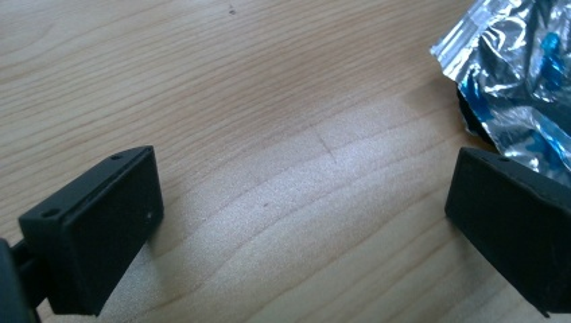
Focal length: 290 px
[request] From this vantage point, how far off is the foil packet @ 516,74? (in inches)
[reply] 4.2 in from the camera.
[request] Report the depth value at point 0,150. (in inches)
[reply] Somewhere near 4.3 in.
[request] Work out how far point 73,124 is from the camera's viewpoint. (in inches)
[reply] It's 4.4 in away.
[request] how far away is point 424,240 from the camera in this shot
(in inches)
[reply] 3.8 in.
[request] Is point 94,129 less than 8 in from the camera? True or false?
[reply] True
